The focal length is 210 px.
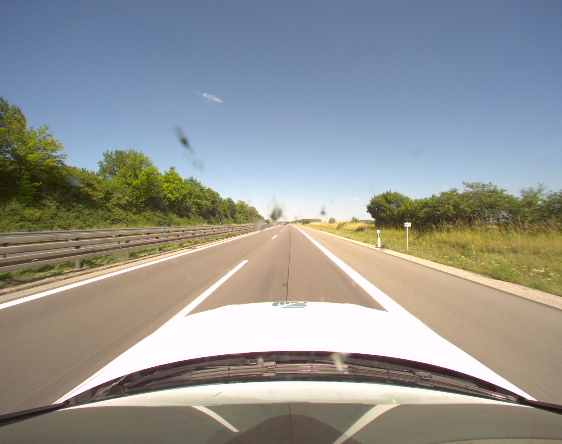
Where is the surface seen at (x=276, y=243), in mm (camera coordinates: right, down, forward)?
(-312, 1561, 15477)

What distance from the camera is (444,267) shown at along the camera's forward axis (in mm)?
6955

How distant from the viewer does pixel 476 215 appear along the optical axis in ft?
34.8

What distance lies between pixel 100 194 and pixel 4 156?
8263mm

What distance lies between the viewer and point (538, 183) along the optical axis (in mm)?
8874

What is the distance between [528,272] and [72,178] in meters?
39.2

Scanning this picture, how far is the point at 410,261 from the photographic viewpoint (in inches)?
312

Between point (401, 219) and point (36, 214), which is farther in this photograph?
point (36, 214)

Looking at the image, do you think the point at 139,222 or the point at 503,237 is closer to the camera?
the point at 503,237

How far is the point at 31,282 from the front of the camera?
5.60 metres

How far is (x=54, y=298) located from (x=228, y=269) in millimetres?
3884

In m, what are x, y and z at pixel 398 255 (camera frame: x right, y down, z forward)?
(5.34, 1.49, 9.59)

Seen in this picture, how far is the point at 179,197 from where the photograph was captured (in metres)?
47.6

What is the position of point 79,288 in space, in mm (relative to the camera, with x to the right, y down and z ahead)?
(-4823, 1565, 5300)

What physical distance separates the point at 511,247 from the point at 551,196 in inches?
117

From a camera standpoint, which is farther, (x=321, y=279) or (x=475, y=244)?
(x=475, y=244)

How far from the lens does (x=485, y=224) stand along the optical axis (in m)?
10.2

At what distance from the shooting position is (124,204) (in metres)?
35.4

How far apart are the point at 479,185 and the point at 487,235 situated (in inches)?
161

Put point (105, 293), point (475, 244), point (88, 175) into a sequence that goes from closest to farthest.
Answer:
point (105, 293), point (475, 244), point (88, 175)

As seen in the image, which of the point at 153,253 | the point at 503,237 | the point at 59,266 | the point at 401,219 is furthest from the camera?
the point at 401,219

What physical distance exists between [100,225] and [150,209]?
1291 centimetres

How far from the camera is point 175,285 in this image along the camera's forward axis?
5427 millimetres
